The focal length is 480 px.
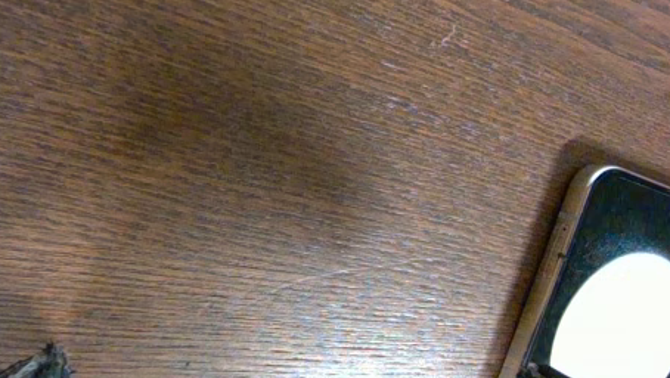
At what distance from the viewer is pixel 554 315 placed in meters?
0.139

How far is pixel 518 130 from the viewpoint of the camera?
13.2 centimetres

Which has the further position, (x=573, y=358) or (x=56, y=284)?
(x=573, y=358)

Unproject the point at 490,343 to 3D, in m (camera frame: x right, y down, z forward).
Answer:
(0.045, 0.045, 0.139)

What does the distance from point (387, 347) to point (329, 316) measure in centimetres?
2.0

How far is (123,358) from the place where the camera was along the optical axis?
100 millimetres

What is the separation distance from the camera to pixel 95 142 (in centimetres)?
9.3

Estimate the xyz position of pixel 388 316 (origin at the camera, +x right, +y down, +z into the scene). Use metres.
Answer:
(0.014, 0.033, 0.125)

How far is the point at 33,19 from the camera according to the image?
8.6 cm

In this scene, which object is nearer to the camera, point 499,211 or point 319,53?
point 319,53

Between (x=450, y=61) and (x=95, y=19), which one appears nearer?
(x=95, y=19)

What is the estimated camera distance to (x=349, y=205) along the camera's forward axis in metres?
0.116

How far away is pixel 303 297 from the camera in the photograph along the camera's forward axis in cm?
11.5

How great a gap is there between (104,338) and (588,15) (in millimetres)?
146

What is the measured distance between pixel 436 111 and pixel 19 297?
0.102 m

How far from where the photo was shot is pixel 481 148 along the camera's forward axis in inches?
5.05

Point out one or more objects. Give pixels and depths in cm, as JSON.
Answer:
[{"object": "phone", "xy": [632, 312], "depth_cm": 15.1}]
